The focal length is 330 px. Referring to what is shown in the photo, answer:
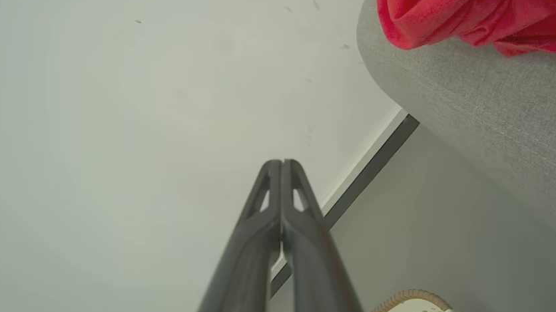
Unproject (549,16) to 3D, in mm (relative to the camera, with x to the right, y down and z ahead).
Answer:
(132, -68, 148)

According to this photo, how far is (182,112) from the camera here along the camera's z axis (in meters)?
0.624

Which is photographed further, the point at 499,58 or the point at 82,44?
the point at 82,44

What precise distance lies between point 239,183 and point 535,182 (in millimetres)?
581

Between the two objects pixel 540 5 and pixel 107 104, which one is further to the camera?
pixel 107 104

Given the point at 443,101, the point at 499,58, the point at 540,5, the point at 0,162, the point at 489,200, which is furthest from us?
the point at 0,162

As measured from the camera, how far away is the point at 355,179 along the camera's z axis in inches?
28.87

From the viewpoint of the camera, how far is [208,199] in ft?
2.378

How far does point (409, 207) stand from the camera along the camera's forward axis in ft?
2.124

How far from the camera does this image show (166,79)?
591 millimetres

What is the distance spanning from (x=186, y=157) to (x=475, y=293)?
564mm

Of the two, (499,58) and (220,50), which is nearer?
(499,58)

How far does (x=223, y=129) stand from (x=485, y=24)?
1.712 feet

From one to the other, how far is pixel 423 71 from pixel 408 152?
1.542 ft

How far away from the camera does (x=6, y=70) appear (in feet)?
1.826

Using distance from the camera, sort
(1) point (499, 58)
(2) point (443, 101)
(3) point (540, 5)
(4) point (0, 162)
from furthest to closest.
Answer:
(4) point (0, 162) → (2) point (443, 101) → (1) point (499, 58) → (3) point (540, 5)

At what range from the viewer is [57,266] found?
0.783 metres

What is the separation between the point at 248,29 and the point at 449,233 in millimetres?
493

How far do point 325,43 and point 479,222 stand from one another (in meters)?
0.399

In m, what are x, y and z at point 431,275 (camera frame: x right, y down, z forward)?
(0.265, 0.206, 0.541)

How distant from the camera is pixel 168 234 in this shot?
762mm

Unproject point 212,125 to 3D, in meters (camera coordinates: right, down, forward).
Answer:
(-0.126, -0.059, 0.641)

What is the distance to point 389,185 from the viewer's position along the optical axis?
2.391 ft
